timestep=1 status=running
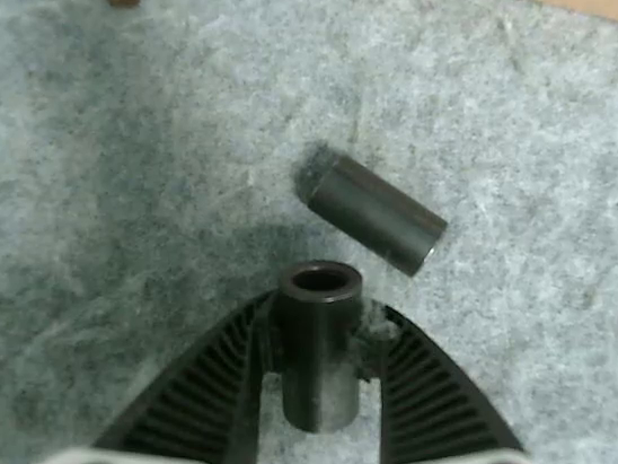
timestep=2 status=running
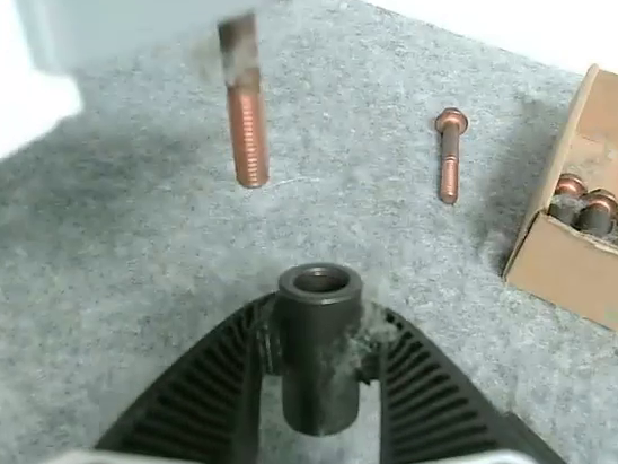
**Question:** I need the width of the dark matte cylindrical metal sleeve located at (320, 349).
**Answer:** 0.6in

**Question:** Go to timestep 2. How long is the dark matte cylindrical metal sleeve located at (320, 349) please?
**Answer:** 1.5in

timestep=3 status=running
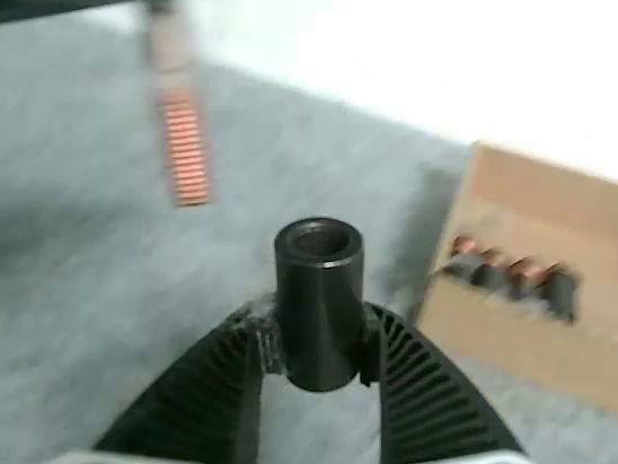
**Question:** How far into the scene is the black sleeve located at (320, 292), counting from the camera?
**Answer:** 4.1in

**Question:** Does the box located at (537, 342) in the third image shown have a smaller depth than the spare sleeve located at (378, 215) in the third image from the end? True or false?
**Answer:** false

